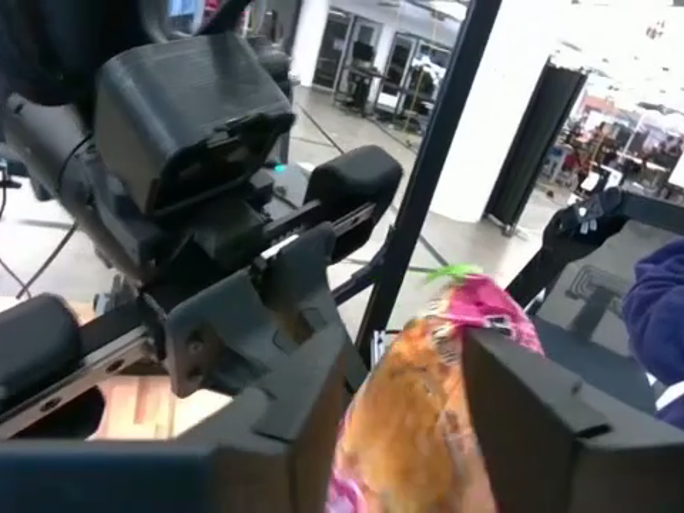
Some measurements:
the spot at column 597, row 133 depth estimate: 196.8 inches.
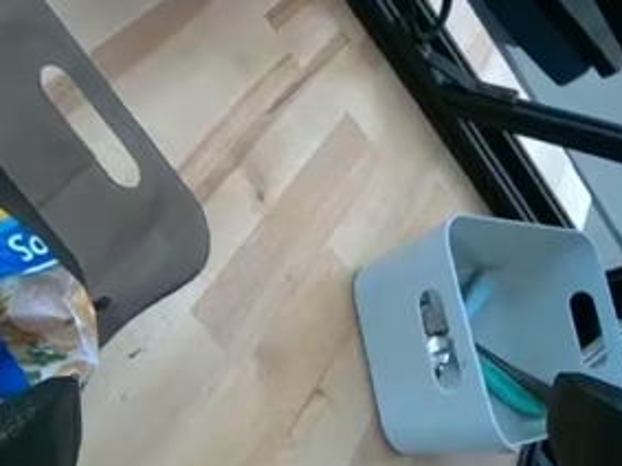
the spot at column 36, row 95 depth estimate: 11.1 inches.
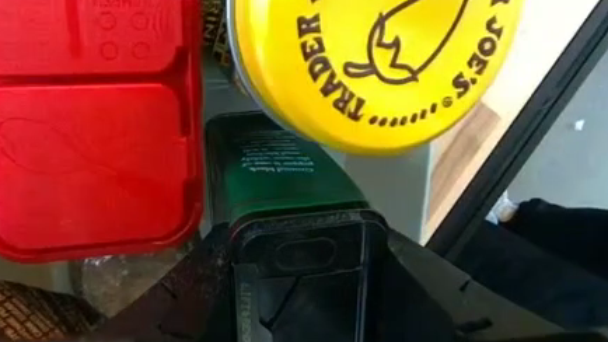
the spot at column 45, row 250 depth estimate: 3.5 inches.
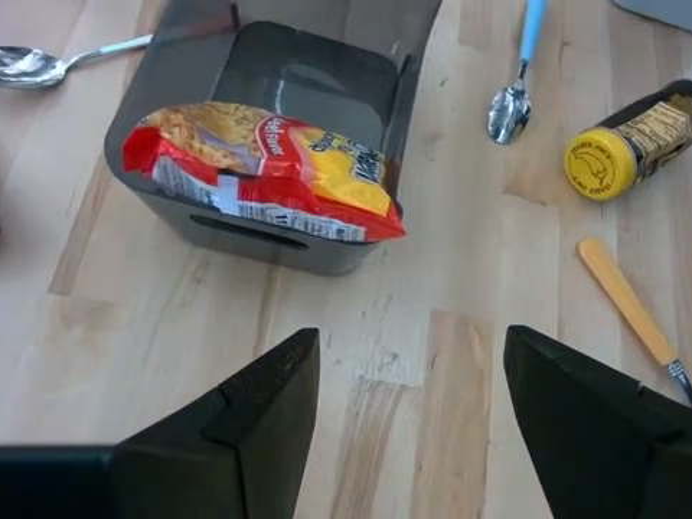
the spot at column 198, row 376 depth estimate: 10.4 inches.
